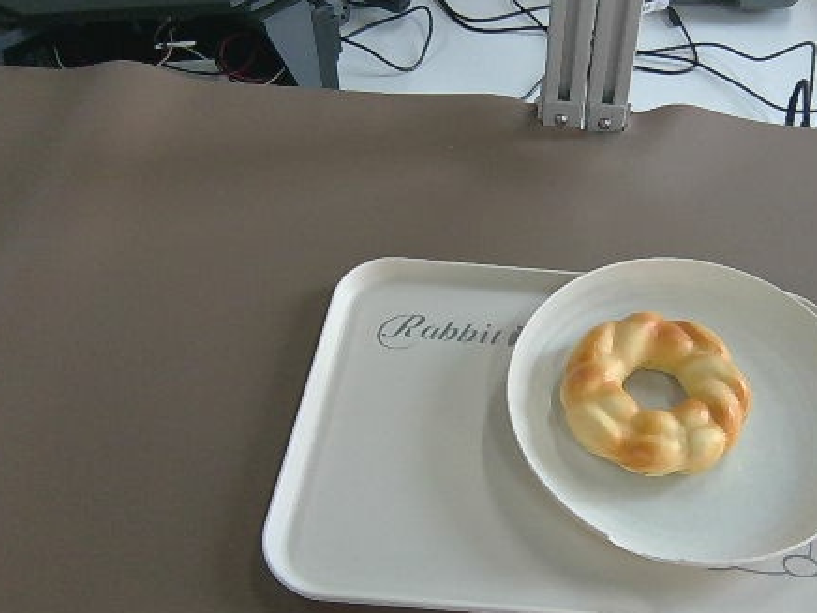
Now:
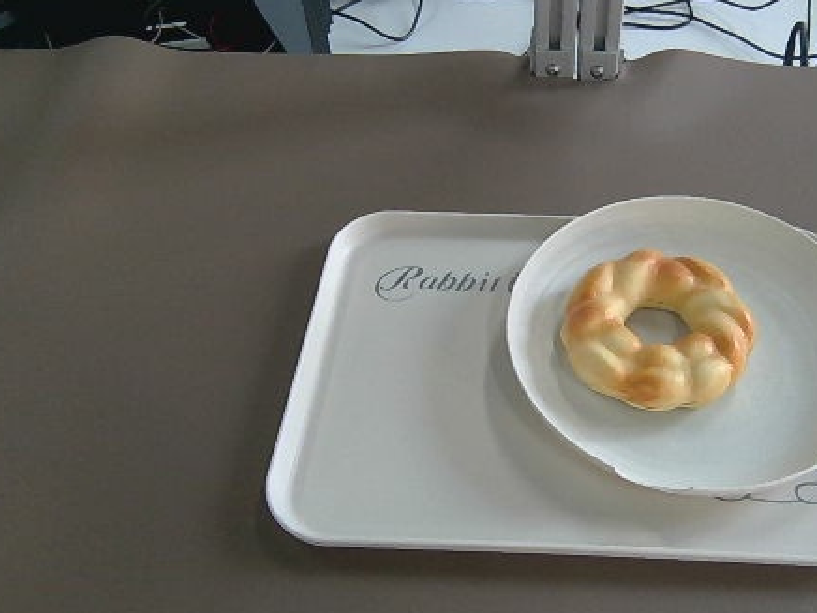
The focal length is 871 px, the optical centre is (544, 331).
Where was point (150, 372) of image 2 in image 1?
[151, 411]
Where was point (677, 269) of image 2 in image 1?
[676, 333]
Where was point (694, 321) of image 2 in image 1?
[691, 387]
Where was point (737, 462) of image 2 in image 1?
[727, 531]
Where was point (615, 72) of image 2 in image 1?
[622, 124]
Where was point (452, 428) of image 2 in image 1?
[449, 483]
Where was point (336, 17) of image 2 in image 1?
[345, 45]
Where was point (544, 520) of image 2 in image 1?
[536, 582]
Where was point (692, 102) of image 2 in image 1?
[696, 159]
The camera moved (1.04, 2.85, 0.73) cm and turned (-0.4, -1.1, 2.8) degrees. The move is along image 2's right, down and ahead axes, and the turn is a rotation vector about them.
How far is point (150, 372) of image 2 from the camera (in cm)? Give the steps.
Match in image 1: (151, 411)
Lens distortion: small
With the camera's turn undone = (151, 411) rotated by (0.4, 1.1, -2.8) degrees = (175, 423)
Parallax in y = 423 − 372 = 51 px
Pixels from centre = 423 − 331 = 92 px
Depth = (focal length × move down − pixels from centre × move ahead) / parallax = (871 × 2.85 − 92 × 0.73) / 51 = (2482.35 − 67.16) / 51 = 2415.19 / 51 = 47.4 cm
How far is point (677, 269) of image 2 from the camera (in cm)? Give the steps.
Match in image 1: (676, 333)
Lens distortion: small
With the camera's turn undone = (676, 333) rotated by (0.4, 1.1, -2.8) degrees = (693, 320)
Parallax in y = 320 − 269 = 51 px
Pixels from centre = 320 − 331 = -11 px
Depth = (focal length × move down − pixels from centre × move ahead) / parallax = (871 × 2.85 − (-11) × 0.73) / 51 = (2482.35 − (-8.03)) / 51 = 2490.38 / 51 = 48.8 cm
